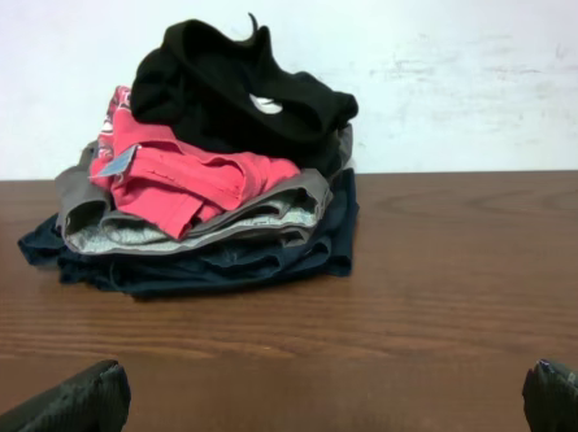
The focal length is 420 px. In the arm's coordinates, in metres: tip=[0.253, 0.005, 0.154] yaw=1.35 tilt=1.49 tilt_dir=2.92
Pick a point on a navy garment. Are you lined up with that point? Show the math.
Navy garment: pixel (231, 265)
Spot straight below the gripper: below the picture
Gap right in the picture ≈ -0.082 m
Gap up in the picture ≈ 0.227 m
Picture right, in the arm's axes = (cos(yaw), sin(yaw)) = (cos(1.35), sin(1.35)) = (0.219, 0.976)
Picture up, in the arm's axes = (-sin(yaw), cos(yaw)) = (-0.976, 0.219)
Move = gap right × picture right + gap up × picture up = -0.082 × (0.219, 0.976) + 0.227 × (-0.976, 0.219) = (-0.240, -0.030) m
Target = tip + move = (0.253, 0.005) + (-0.240, -0.030) = (0.013, -0.025) m
Distance to move = √((-0.240)² + (-0.030)²) = 0.242 m
Lined up (within 0.02 m)? 0.242 ≥ 0.02, so no
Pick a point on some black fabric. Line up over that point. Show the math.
Black fabric: pixel (200, 73)
Spot straight below the gripper: below the picture
Gap right in the picture ≈ -0.100 m
Gap up in the picture ≈ 0.283 m
Picture right, in the arm's axes = (cos(yaw), sin(yaw)) = (cos(1.35), sin(1.35)) = (0.219, 0.976)
Picture up, in the arm's axes = (-sin(yaw), cos(yaw)) = (-0.976, 0.219)
Move = gap right × picture right + gap up × picture up = -0.100 × (0.219, 0.976) + 0.283 × (-0.976, 0.219) = (-0.298, -0.036) m
Target = tip + move = (0.253, 0.005) + (-0.298, -0.036) = (-0.045, -0.031) m
Distance to move = √((-0.298)² + (-0.036)²) = 0.300 m
Lined up to begin with (within 0.02 m)? 0.300 ≥ 0.02, so no
